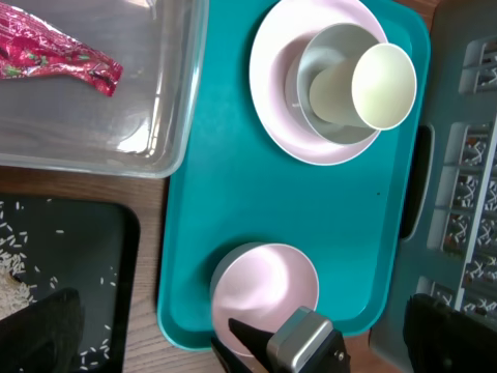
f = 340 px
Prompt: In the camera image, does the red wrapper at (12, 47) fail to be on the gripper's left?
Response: no

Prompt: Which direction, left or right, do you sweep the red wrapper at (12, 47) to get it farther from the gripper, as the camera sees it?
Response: left

